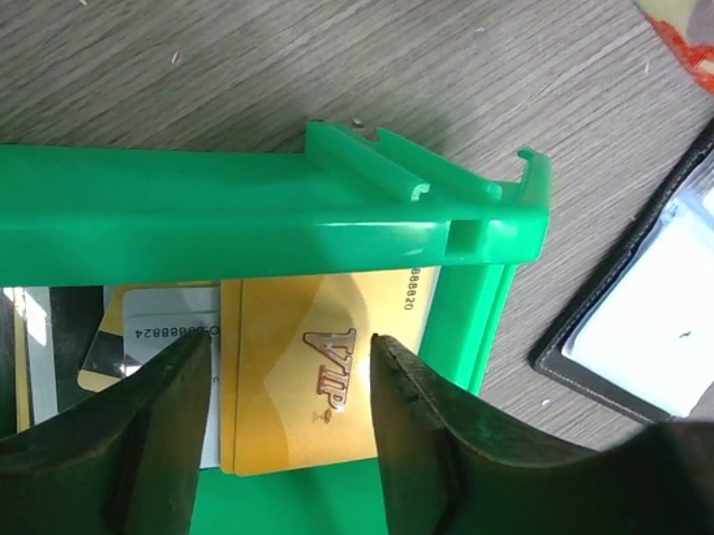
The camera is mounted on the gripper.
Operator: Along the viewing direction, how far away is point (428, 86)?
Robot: about 6.6in
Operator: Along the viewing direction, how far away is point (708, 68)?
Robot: about 3.9in
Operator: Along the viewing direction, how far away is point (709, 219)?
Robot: about 8.9in
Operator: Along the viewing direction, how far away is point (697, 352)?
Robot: about 10.1in
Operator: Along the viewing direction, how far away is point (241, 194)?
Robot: about 4.1in
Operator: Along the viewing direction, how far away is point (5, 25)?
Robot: about 4.8in
